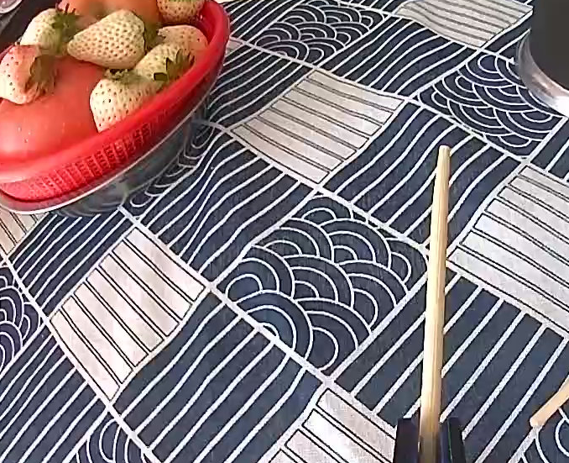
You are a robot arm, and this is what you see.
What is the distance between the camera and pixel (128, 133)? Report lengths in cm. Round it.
around 23 cm
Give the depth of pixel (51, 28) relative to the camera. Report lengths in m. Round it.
around 0.24 m
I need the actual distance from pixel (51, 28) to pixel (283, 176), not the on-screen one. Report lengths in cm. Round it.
around 15 cm
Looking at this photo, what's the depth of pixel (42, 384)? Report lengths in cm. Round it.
around 24 cm
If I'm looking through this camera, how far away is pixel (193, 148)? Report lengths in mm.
around 309 mm
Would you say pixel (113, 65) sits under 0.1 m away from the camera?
no
